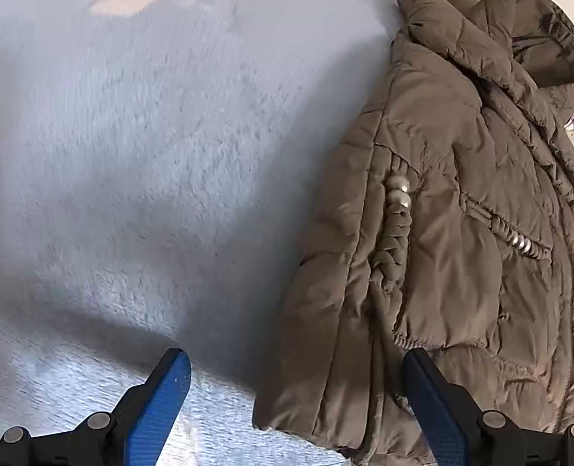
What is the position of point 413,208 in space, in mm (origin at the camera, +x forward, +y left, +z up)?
(150, -60, 13)

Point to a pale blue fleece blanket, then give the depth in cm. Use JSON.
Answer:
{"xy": [84, 175], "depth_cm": 12.2}

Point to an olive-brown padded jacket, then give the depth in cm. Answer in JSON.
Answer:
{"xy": [465, 239], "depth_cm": 16.3}

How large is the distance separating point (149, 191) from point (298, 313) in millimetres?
81

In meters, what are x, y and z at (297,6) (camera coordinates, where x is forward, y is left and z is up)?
(0.234, -0.007, 0.195)

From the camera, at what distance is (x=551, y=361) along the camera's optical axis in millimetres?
181

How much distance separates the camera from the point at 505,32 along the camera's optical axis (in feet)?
1.339

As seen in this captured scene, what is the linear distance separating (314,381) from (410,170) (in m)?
0.111

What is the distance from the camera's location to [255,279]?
0.142 metres

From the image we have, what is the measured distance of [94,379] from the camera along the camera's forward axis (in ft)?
0.328

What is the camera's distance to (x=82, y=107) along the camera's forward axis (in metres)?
0.129

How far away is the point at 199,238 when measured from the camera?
0.137m

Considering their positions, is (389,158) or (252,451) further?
(389,158)

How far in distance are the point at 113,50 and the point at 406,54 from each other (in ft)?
0.705

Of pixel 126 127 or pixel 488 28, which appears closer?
pixel 126 127

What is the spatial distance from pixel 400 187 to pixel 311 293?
0.222 feet

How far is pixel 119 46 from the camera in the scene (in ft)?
0.483

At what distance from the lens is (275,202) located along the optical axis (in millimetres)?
158

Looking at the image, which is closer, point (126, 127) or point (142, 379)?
point (142, 379)
